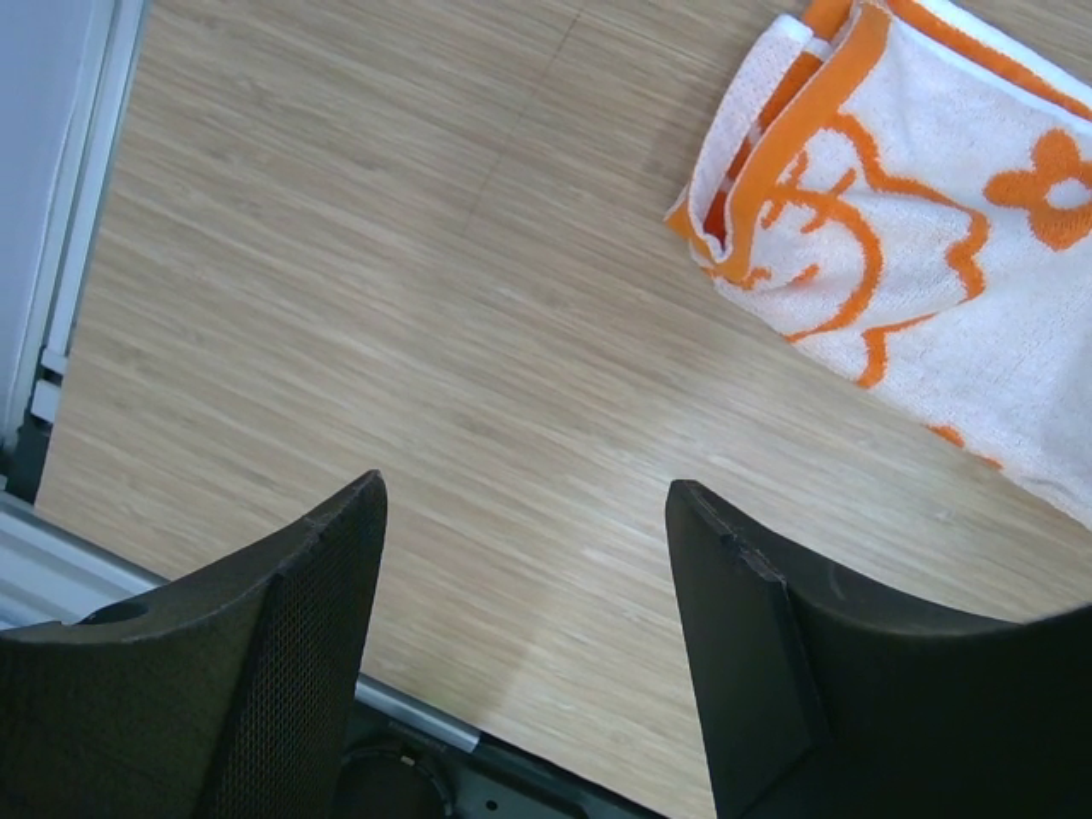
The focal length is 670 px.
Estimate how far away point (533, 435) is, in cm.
31.3
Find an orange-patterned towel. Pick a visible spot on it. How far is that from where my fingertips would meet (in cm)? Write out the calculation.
Where the fingertips would meet: pixel (532, 495), depth ≈ 14.9 cm
Orange-patterned towel: pixel (884, 200), depth ≈ 25.5 cm
Forward = object depth − fingertip depth = 25.5 − 14.9 = 10.6 cm
Right of the fingertips ≈ 13.3 cm
Down from the fingertips ≈ -10.0 cm
Distance = √(forward² + right² + down²) = √(10.6² + 13.3² + (-10.0)²) = 19.7 cm
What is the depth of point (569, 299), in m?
0.297
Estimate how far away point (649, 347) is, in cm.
29.6
